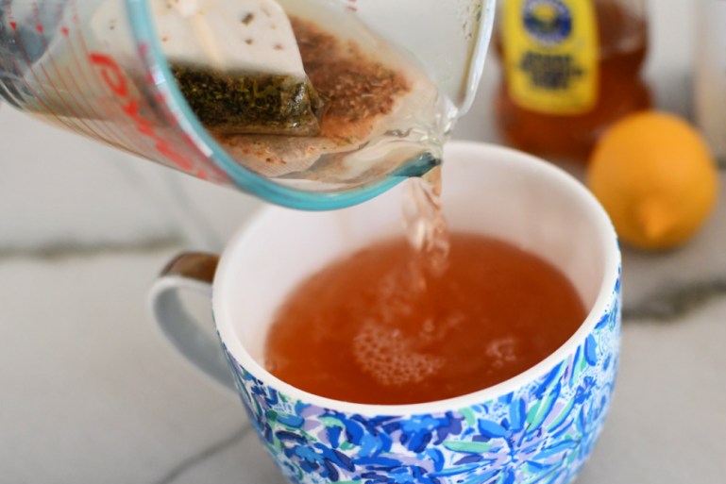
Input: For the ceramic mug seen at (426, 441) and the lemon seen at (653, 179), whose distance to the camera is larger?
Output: The lemon.
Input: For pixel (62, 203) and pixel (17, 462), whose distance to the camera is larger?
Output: Pixel (62, 203).
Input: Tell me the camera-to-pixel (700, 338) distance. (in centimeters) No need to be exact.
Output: 58 centimetres.
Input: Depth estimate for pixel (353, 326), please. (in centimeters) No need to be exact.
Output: 52 centimetres.
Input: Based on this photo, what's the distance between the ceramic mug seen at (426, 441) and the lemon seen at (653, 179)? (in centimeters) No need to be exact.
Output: 20 centimetres.
